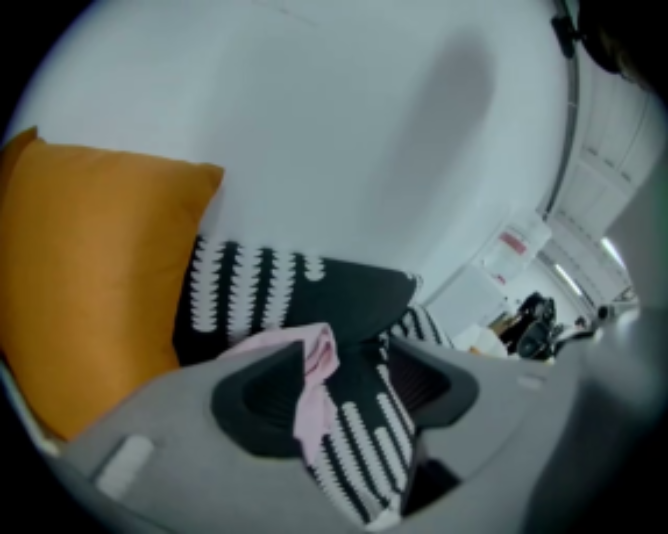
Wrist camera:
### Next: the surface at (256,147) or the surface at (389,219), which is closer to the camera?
The surface at (256,147).

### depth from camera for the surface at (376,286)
Approx. 20.3 inches.

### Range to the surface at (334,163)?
Approx. 11.0 inches.

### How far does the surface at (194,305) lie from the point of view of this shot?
Approx. 10.6 inches.

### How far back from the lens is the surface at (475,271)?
Approx. 33.5 inches.

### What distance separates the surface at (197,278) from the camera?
Approx. 10.5 inches.

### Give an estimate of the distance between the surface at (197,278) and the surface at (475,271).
Approx. 52.2 inches.

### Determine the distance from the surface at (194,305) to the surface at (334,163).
Approx. 16.7 inches.

